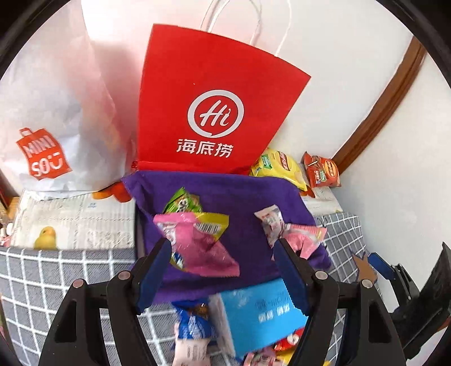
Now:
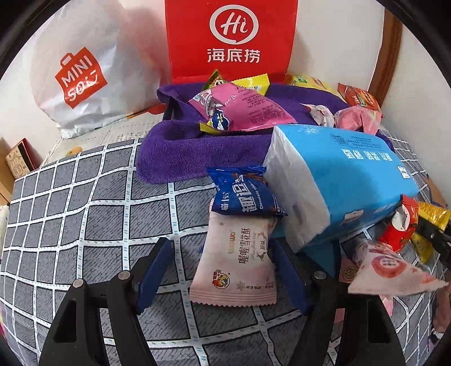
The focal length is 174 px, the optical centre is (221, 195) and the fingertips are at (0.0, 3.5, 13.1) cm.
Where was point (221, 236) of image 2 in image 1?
[183, 349]
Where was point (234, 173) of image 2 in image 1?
[189, 312]
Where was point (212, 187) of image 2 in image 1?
[174, 312]
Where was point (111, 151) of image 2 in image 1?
[91, 263]
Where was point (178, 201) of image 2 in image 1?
[153, 320]
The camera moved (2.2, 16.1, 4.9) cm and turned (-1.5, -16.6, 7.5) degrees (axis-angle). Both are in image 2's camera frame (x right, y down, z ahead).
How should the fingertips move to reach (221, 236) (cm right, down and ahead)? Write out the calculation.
In image 1: (183, 349)
Lens distortion: too large to triangulate
Depth: about 10.6 cm
Right of the camera = (x - centre x) * depth / focal length = (221 - 221) * 10.6 / 174 = 0.0 cm
Down from the camera = (y - centre y) * depth / focal length = (236 - 195) * 10.6 / 174 = 2.5 cm
Offset = (right, down, depth) - fingertips = (0.0, 2.5, 10.6) - (0.0, 3.5, 13.1) = (0.0, -1.0, -2.5) cm
Between the fingers? maybe
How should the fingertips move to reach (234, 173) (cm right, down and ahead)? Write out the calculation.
In image 1: (189, 312)
Lens distortion: too large to triangulate
Depth: about 13.9 cm
Right of the camera = (x - centre x) * depth / focal length = (234 - 221) * 13.9 / 174 = 1.0 cm
Down from the camera = (y - centre y) * depth / focal length = (173 - 195) * 13.9 / 174 = -1.8 cm
Offset = (right, down, depth) - fingertips = (1.0, -1.8, 13.9) - (0.0, 3.5, 13.1) = (1.0, -5.3, 0.8) cm
Between the fingers? no
